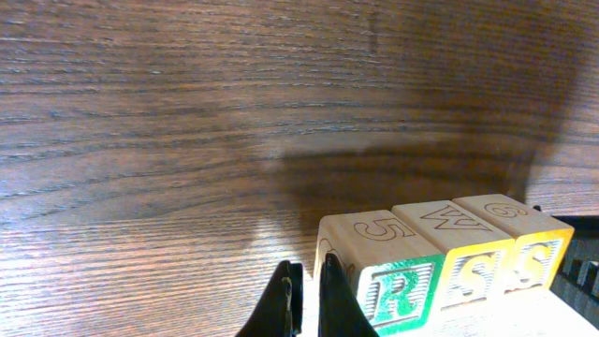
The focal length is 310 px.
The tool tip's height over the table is 18 millimeters.
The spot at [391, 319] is 32 millimeters above the table.
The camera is 92 millimeters above the table.
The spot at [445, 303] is 31 millimeters above the table.
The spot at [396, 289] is 32 millimeters above the table.
